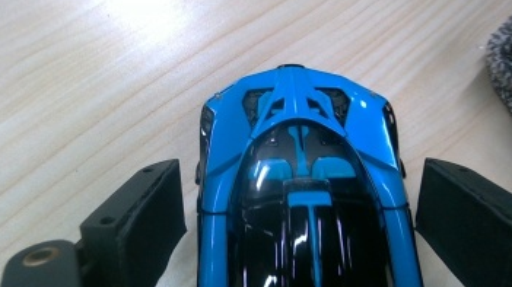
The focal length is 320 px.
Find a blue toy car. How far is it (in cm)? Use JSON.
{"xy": [308, 261], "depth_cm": 6.5}
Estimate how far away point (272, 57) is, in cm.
14.8
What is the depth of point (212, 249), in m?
0.078
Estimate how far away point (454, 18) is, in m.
0.158
